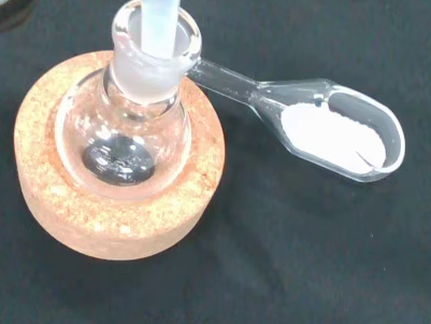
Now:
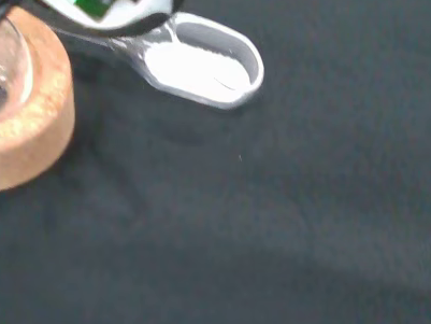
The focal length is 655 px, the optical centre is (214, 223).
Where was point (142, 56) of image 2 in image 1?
[278, 116]
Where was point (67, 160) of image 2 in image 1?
[202, 228]
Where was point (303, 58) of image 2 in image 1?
out of view
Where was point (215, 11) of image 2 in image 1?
[347, 66]
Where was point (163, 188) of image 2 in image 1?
[297, 265]
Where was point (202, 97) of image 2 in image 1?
[336, 166]
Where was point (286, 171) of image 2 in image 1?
[415, 253]
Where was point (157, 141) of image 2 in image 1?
[290, 211]
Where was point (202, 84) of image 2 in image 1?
[338, 153]
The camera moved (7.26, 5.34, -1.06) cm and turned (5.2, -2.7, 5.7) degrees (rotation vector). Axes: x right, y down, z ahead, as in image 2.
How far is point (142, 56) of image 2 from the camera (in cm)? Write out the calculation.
In image 1: (278, 116)
Lens distortion: small
With the camera's turn undone = (278, 116) rotated by (-5.2, 2.7, -5.7) degrees = (300, 169)
Shift in x = 300 − 142 = 158 px
Pixels from centre = 300 − 214 = 86 px
Depth = (focal length × move right − pixels from centre × move ahead) / shift = (655 × 7.26 − 86 × (-1.06)) / 158 = (4755.3 − (-91.16)) / 158 = 4846.46 / 158 = 30.7 cm
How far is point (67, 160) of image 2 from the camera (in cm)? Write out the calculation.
In image 1: (202, 228)
Lens distortion: small
With the camera's turn undone = (202, 228) rotated by (-5.2, 2.7, -5.7) degrees = (236, 287)
Shift in x = 236 − 67 = 169 px
Pixels from centre = 236 − 214 = 22 px
Depth = (focal length × move right − pixels from centre × move ahead) / shift = (655 × 7.26 − 22 × (-1.06)) / 169 = (4755.3 − (-23.32)) / 169 = 4778.62 / 169 = 28.3 cm
